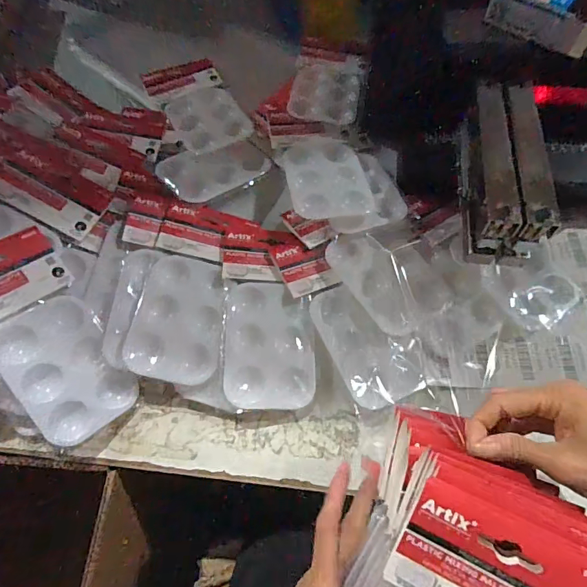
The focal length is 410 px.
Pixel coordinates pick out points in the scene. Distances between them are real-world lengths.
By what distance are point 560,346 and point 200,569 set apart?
45.4 centimetres

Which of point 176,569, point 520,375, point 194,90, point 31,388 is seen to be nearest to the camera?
point 31,388

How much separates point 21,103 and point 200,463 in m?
0.450

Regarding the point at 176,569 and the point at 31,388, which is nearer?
the point at 31,388

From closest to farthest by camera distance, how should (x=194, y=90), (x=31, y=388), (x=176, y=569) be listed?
(x=31, y=388) < (x=176, y=569) < (x=194, y=90)

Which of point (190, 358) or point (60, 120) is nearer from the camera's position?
point (190, 358)

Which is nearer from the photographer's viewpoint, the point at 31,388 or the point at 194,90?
the point at 31,388

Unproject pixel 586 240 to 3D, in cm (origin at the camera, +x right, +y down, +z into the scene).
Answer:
(32.1, -5.8, 44.8)

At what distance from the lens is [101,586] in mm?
398

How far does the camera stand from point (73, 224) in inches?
16.18

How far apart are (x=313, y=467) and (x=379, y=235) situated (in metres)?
0.239

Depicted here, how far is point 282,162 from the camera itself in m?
0.481

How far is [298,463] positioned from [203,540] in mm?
202

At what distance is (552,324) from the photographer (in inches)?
16.06

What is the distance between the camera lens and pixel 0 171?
0.405 m

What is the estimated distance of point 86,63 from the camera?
1.903 feet

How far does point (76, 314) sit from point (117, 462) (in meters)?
0.144

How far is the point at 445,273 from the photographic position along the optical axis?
0.424 metres

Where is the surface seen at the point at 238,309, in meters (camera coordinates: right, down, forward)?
(-0.055, 0.016, 0.409)

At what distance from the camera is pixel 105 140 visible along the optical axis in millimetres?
487

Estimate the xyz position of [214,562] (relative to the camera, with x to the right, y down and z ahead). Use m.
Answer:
(-0.091, 0.308, 0.468)

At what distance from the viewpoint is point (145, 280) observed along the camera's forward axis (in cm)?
41.5

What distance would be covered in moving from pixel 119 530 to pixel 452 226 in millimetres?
468
